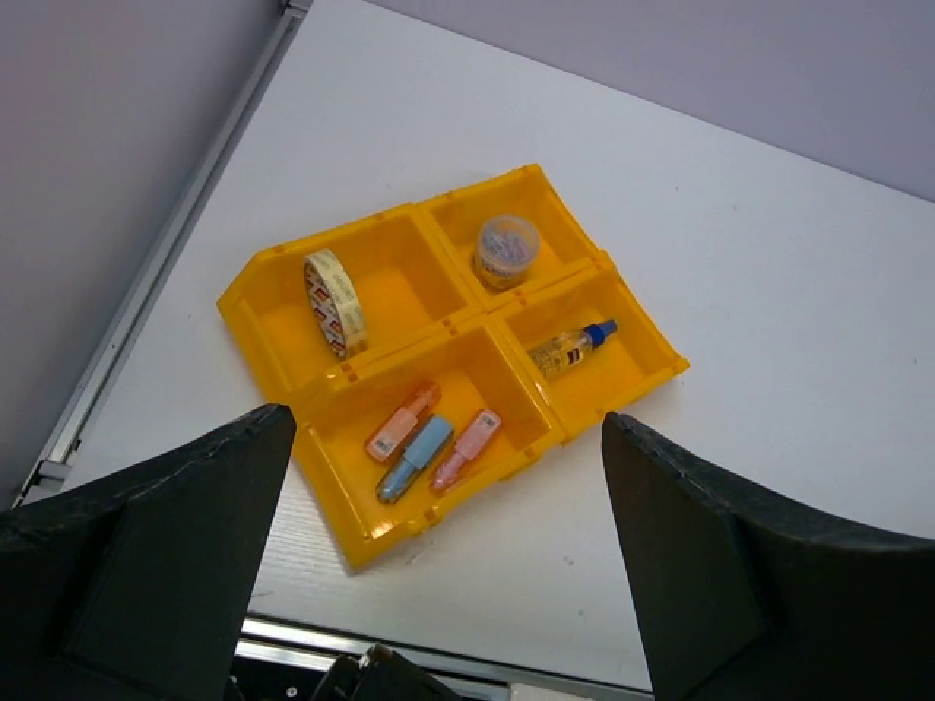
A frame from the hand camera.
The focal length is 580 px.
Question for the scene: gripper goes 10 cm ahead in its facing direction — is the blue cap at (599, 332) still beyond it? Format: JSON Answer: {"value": true}
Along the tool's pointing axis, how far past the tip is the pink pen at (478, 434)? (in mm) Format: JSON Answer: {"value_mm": 174}
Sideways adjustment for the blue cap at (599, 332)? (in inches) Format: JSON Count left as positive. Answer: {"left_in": -5.1}
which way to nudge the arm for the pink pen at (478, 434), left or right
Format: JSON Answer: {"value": "right"}
